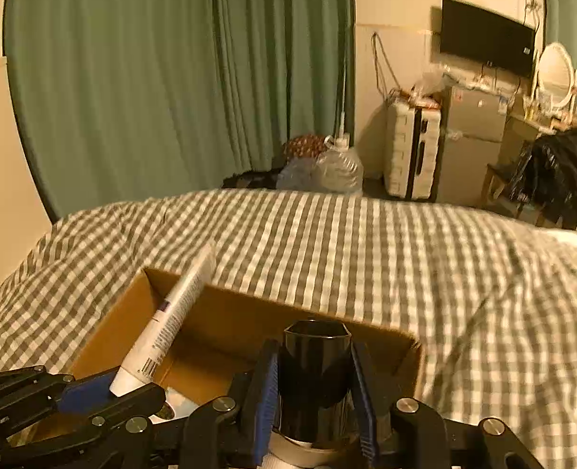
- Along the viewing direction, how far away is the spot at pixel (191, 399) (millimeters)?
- approximately 234 mm
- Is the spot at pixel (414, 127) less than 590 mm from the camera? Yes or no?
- no
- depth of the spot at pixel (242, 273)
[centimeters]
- approximately 33.8 cm
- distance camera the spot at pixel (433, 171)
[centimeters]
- approximately 160.0 cm
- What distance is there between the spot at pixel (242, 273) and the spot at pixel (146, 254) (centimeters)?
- approximately 14.4 cm
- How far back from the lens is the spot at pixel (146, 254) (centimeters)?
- approximately 36.4 cm
